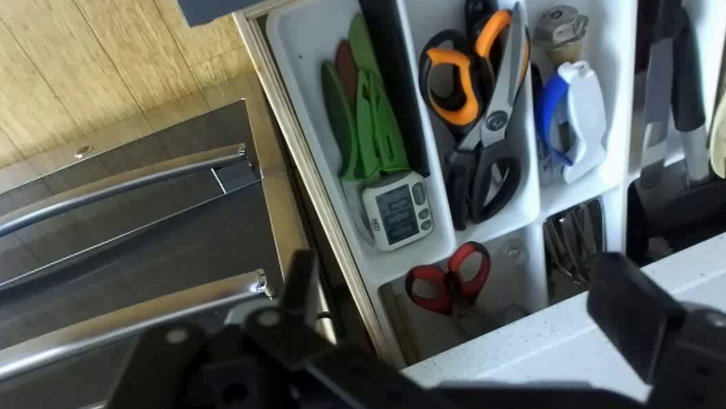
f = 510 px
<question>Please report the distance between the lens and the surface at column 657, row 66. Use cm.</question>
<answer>47.0cm</answer>
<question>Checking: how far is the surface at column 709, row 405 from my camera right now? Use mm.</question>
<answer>83mm</answer>
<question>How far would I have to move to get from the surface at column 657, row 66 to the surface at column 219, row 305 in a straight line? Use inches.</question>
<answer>18.3in</answer>
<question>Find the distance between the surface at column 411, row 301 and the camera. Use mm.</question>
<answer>565mm</answer>
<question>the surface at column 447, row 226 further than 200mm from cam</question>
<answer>yes</answer>
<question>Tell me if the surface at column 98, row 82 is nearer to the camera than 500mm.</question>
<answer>no</answer>
